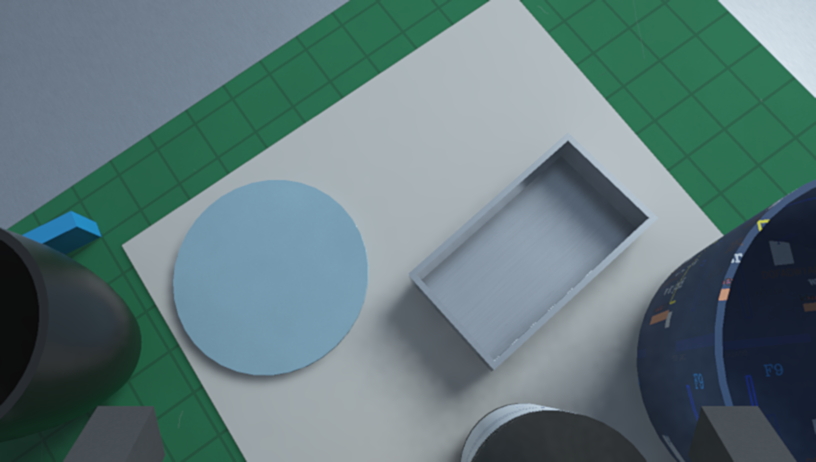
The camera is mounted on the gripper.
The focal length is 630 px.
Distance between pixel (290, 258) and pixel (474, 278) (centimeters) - 10 cm
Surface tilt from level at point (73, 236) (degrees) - 90°
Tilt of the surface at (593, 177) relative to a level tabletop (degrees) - 90°
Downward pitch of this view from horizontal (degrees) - 75°
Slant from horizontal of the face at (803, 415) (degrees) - 0°
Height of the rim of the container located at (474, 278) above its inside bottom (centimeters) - 2 cm
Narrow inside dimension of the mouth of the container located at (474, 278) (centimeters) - 5 cm
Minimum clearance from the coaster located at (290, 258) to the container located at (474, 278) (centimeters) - 2 cm
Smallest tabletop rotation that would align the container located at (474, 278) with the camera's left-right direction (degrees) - 41°
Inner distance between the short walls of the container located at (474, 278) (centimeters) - 10 cm
